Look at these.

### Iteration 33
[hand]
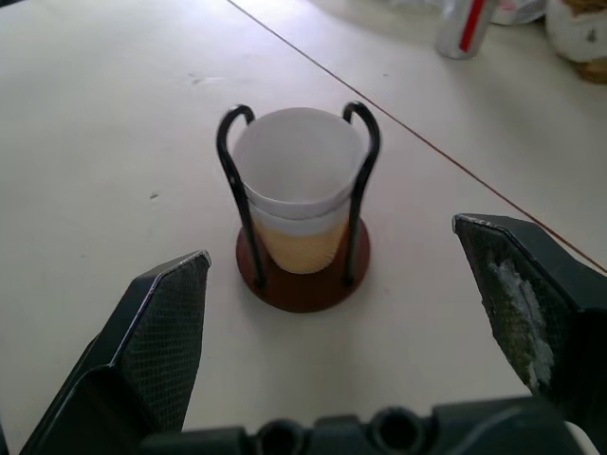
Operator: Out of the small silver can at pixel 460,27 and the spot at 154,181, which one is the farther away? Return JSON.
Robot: {"result": "small silver can at pixel 460,27"}

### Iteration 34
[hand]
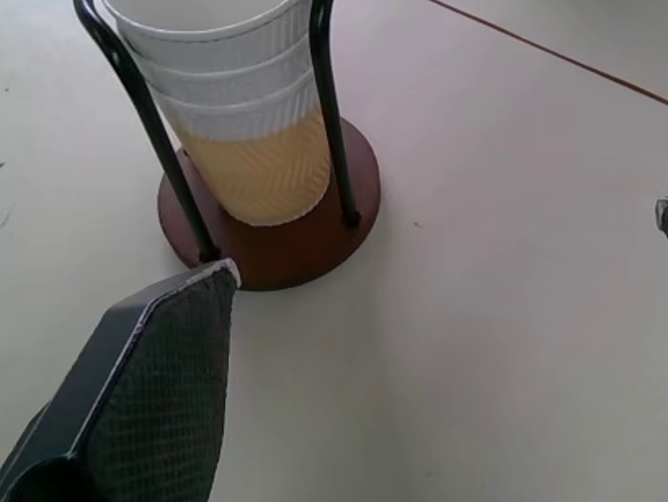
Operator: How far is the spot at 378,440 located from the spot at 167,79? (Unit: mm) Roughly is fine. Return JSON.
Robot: {"result_mm": 142}
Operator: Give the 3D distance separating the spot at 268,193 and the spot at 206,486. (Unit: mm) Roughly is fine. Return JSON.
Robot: {"result_mm": 185}
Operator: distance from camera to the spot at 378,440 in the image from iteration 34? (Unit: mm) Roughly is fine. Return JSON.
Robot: {"result_mm": 234}
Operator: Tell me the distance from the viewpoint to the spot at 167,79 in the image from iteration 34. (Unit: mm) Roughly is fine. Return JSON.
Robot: {"result_mm": 199}
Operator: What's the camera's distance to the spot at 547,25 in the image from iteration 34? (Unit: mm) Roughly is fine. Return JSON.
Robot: {"result_mm": 351}
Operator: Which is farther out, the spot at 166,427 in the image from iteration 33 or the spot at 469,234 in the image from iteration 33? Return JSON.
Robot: {"result": "spot at 469,234 in the image from iteration 33"}
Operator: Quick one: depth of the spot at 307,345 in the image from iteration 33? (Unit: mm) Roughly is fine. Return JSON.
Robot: {"result_mm": 241}
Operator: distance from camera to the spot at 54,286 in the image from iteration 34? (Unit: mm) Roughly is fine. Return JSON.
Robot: {"result_mm": 278}
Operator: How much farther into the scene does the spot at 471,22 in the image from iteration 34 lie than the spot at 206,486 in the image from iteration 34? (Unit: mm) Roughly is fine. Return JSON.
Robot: {"result_mm": 269}
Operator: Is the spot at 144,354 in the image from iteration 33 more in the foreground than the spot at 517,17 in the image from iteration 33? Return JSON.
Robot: {"result": true}
